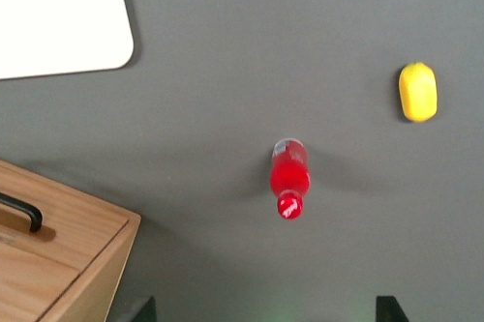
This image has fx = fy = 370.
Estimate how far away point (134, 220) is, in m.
0.600
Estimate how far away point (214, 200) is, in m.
0.611
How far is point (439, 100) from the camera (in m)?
0.550
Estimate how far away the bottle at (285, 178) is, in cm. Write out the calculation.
Actual span: about 4.8 cm
Edges: (270, 178), (309, 178)
Apparent span = 309 - 270 = 39 px
Depth = focal length * actual span / apparent span = 370 * 4.8 / 39 = 45.5 cm
